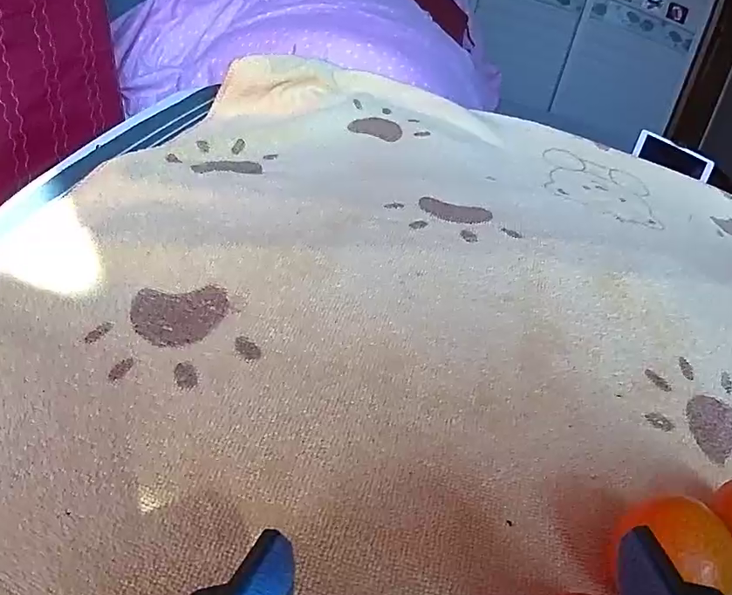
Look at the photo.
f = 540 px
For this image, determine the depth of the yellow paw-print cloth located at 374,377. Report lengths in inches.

approximately 8 in

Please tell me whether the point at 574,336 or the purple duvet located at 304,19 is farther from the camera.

the purple duvet located at 304,19

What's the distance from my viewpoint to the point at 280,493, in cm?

approximately 15 cm

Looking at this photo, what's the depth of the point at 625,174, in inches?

approximately 17 in

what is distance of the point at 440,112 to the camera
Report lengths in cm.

approximately 44 cm

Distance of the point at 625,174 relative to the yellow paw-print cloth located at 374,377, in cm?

approximately 35 cm

